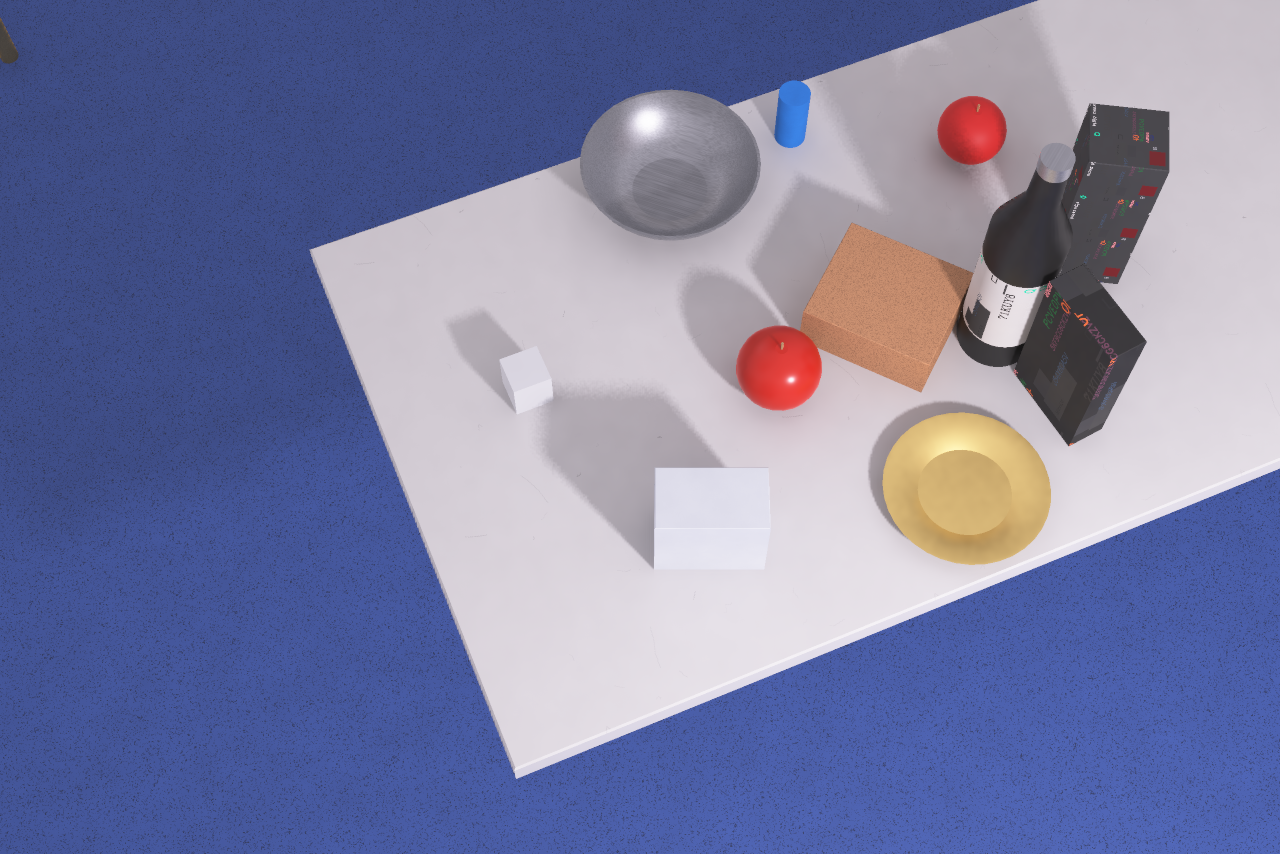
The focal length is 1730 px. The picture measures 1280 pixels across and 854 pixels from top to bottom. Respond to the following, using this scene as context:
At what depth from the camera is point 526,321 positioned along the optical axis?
5.752 feet

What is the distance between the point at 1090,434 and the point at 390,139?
1351 millimetres

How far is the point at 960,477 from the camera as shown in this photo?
65.70 inches

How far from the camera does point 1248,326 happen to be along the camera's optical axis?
1749 mm

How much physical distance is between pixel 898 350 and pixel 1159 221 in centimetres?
35.1

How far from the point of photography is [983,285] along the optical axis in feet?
5.34

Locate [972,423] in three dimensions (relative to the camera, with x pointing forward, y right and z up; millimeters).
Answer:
(1685, 323, 3)

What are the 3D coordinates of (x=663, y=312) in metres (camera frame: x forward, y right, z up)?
(1.758, 0.024, 0.116)

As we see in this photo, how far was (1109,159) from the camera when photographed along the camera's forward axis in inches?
63.04

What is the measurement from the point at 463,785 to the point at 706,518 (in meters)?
0.81

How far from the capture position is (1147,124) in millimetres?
1619

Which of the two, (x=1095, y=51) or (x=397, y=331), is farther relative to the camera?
(x=1095, y=51)

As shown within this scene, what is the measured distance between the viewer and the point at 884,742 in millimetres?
2231

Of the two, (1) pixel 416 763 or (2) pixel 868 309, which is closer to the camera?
(2) pixel 868 309

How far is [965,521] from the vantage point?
164.8cm

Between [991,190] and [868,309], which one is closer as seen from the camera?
[868,309]

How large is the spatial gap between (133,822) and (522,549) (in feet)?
2.79

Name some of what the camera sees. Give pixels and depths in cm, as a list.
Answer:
- plate (966, 488): 166.3 cm
- box (1078, 354): 158.4 cm
